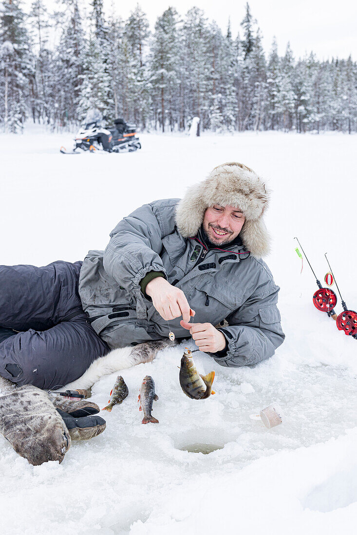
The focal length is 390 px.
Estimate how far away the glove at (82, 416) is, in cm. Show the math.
Edge pixels: (63, 396), (85, 440)
Real size ~ 27.1 cm
Size in pixels = sqrt((85 - 63)**2 + (440 - 396)**2) = 49 px
Depth = focal length * real size / size in pixels = 390 * 27.1 / 49 = 215.7 cm
